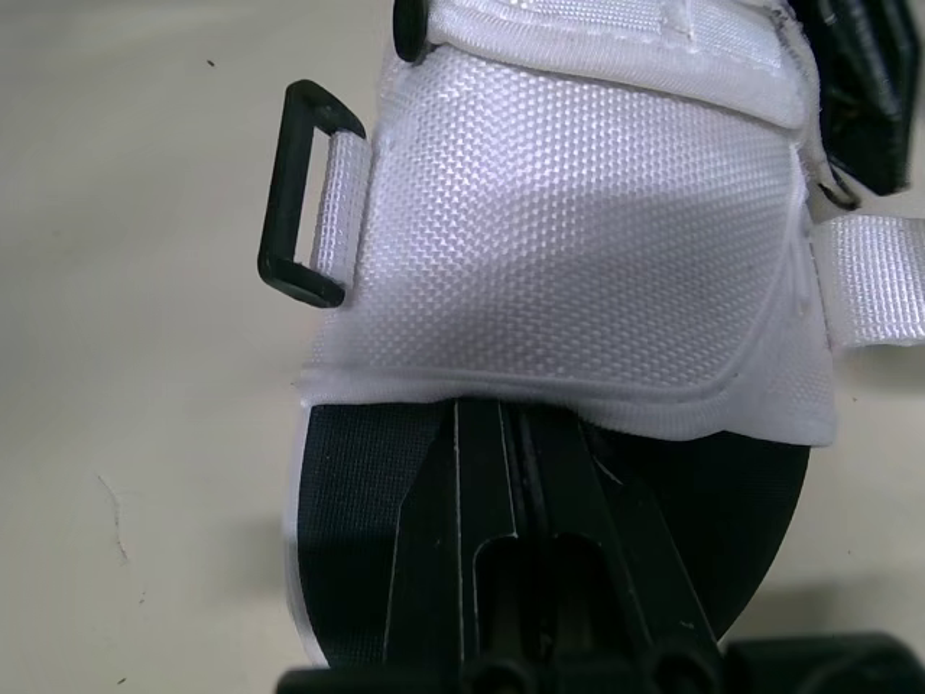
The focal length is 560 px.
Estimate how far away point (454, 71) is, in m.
0.087
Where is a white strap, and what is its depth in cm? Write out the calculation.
Location: (869, 256)
Edge pixels: (869, 217), (869, 344)
Size in the image = 344 - 217 = 127 px
Physical size: about 2.3 cm
Depth = focal length * physical size / size in the image = 560 * 2.3 / 127 = 10.1 cm
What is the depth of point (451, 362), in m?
0.080
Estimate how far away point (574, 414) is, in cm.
7.8
